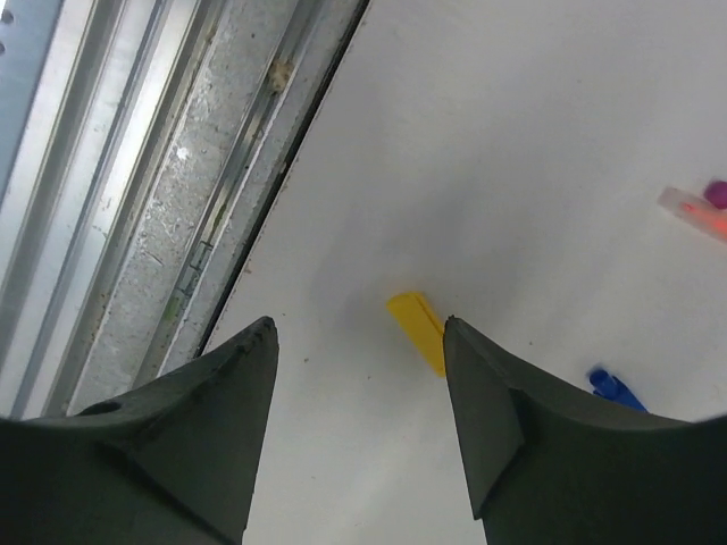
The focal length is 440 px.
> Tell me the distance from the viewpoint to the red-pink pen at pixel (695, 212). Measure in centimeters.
Looks like 18.0 centimeters.
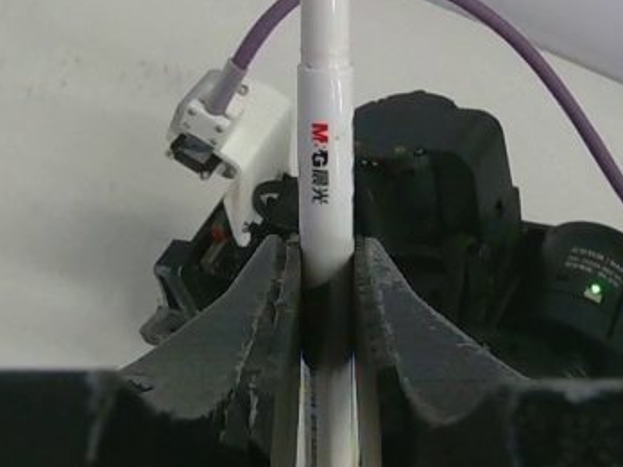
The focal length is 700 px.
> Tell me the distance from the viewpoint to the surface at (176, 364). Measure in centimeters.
Looks like 8.4 centimeters.
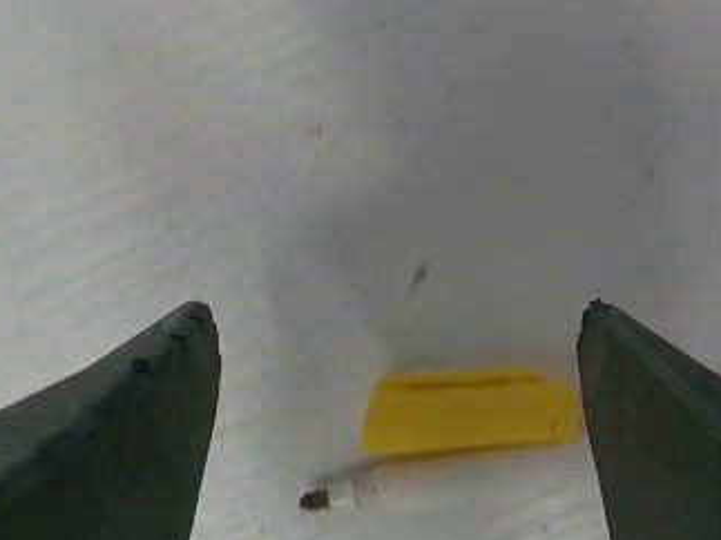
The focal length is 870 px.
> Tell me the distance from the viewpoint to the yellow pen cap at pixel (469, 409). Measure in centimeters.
Looks like 16.8 centimeters.
